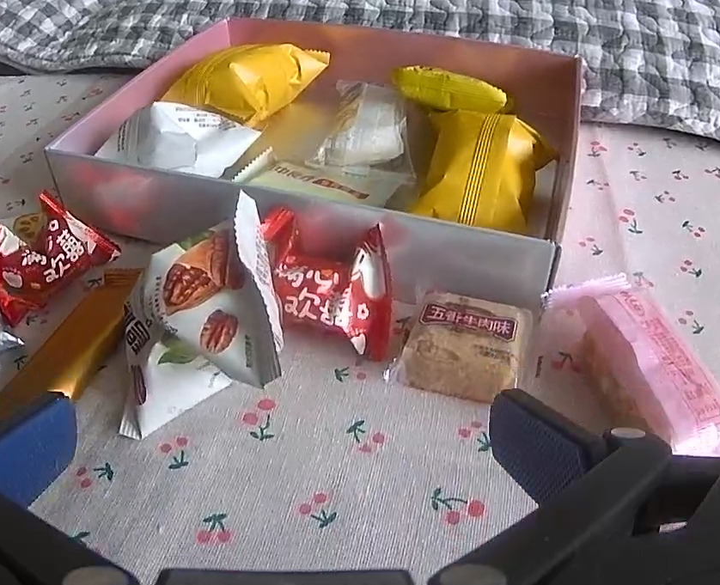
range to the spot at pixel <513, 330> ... 9.0 inches
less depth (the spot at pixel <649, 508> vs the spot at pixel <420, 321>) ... the spot at pixel <649, 508>
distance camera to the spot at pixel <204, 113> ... 12.3 inches
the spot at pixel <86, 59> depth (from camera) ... 18.4 inches
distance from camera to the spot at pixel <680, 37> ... 14.7 inches
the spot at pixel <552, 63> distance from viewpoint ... 14.3 inches
